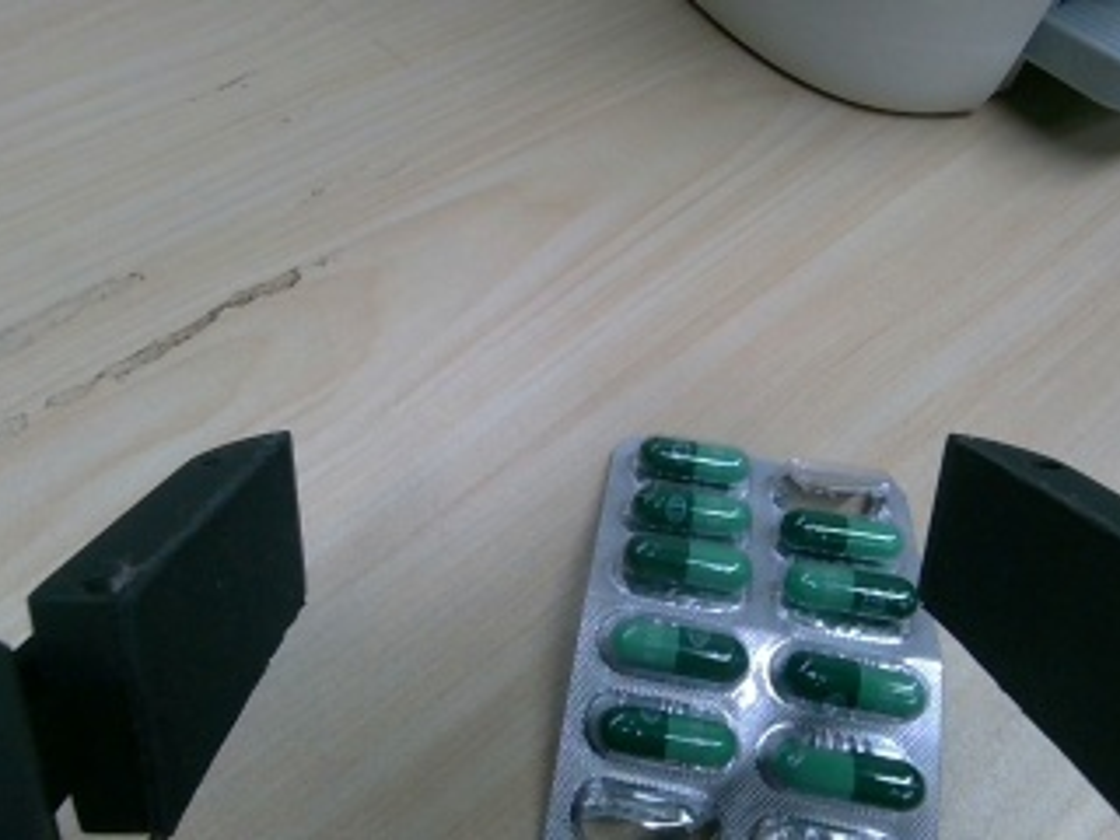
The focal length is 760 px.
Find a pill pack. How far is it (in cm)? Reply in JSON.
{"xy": [754, 712], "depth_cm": 12.4}
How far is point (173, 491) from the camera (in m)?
0.079
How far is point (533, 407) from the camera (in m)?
0.164
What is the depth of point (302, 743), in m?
0.128
